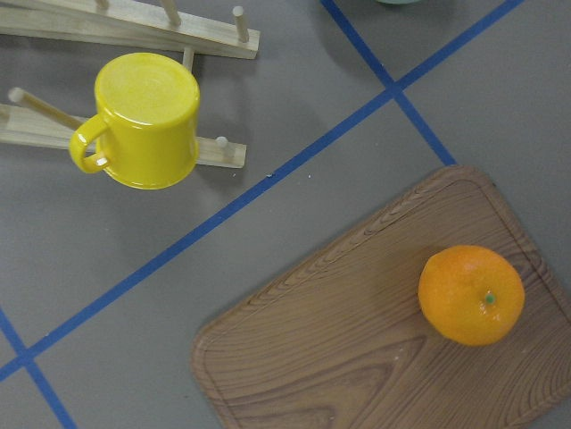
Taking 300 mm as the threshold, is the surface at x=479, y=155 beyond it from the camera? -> Yes
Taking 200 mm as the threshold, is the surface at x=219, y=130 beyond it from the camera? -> Yes
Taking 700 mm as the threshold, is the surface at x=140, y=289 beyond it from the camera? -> No
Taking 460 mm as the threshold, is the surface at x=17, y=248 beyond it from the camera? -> No
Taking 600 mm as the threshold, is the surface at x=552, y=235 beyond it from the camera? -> No
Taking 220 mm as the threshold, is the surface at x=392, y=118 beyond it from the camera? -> Yes
